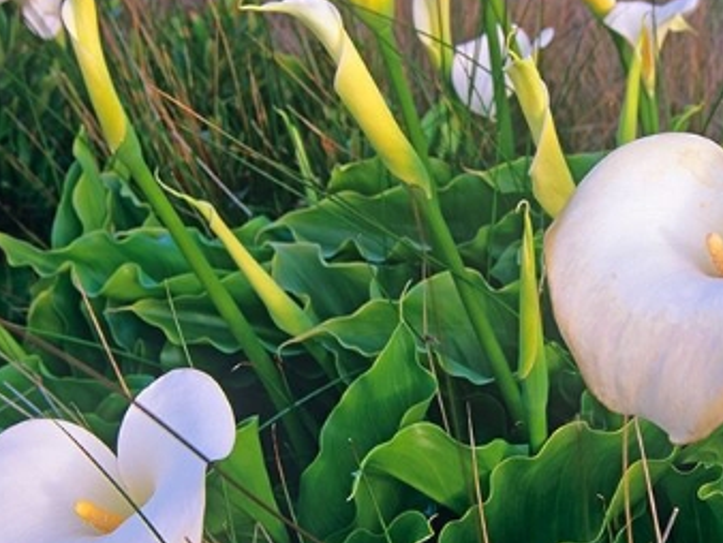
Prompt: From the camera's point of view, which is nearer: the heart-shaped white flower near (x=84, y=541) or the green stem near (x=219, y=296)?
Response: the heart-shaped white flower

